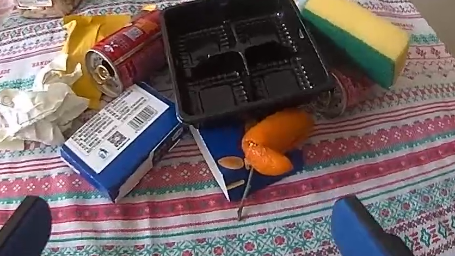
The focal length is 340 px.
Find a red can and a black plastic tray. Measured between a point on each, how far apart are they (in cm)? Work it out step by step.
Red can: pixel (126, 59), depth ≈ 26.6 cm
Black plastic tray: pixel (243, 59), depth ≈ 24.9 cm
Gap across the image ≈ 9.2 cm
Depth gap = 26.6 - 24.9 = 1.7 cm
Total distance = √(gap across the image² + depth gap²) = √(9.2² + 1.7²) = 9.4 cm
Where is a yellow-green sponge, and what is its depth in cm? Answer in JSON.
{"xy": [357, 35], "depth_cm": 21.8}
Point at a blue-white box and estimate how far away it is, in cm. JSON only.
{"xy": [123, 141], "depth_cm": 24.4}
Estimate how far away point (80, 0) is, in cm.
40.1
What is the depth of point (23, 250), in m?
0.085
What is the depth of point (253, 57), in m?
0.259
